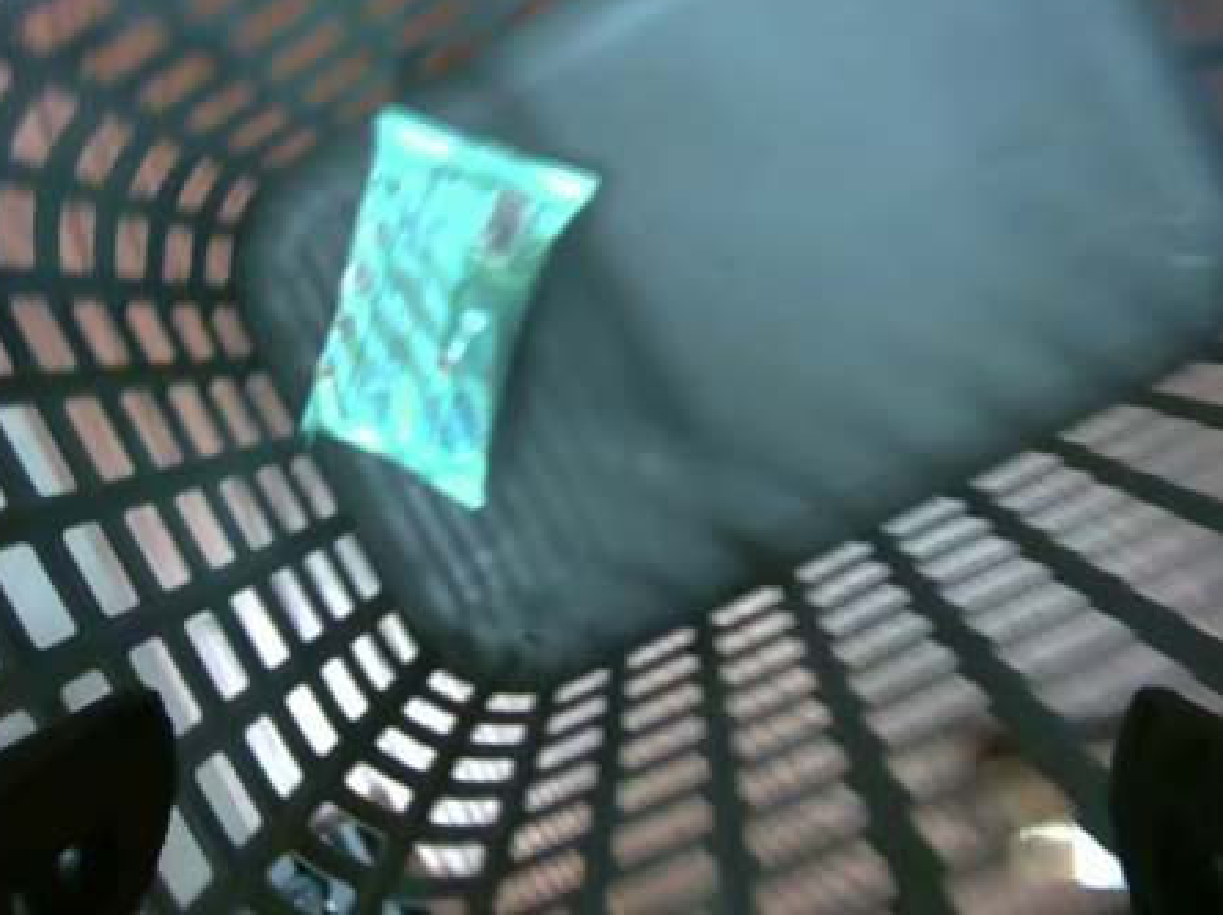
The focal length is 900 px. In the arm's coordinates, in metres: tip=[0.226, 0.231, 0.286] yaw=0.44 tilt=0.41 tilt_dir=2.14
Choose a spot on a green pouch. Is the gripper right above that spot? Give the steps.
Green pouch: at (468, 201)
Going straight down, the gripper lands at: (661, 474)
Offset right in the image ≈ -0.074 m
Offset up in the image ≈ 0.105 m
Image right, in the arm's axes = (cos(yaw), sin(yaw)) = (cos(0.44), sin(0.44)) = (0.905, 0.426)
Image up, in the arm's axes = (-sin(yaw), cos(yaw)) = (-0.426, 0.905)
Move = offset right × image right + offset up × image up = -0.074 × (0.905, 0.426) + 0.105 × (-0.426, 0.905) = (-0.112, 0.064) m
New position = tip + move = (0.226, 0.231) + (-0.112, 0.064) = (0.114, 0.295) m
Length of the move = √((-0.112)² + 0.064²) = 0.129 m
Lined up (within 0.02 m)? 0.129 ≥ 0.02, so no
